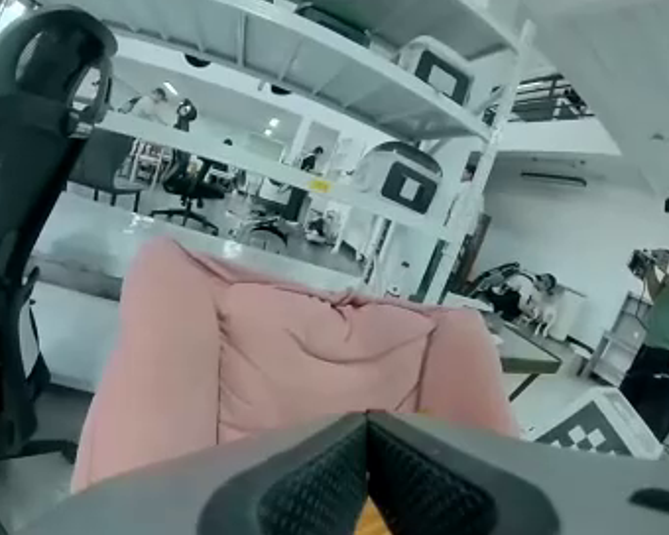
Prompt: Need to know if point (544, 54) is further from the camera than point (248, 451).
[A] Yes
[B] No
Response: [A]

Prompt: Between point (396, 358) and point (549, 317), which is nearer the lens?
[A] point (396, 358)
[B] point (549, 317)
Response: [A]

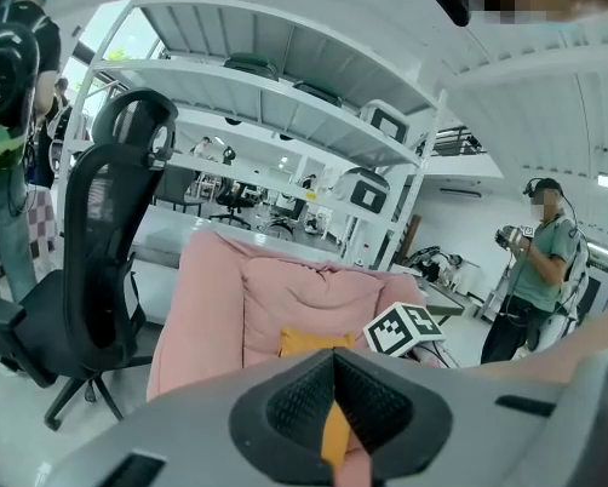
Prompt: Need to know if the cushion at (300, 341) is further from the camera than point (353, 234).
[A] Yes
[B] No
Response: [B]

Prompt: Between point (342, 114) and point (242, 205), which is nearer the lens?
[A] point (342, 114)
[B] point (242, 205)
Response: [A]

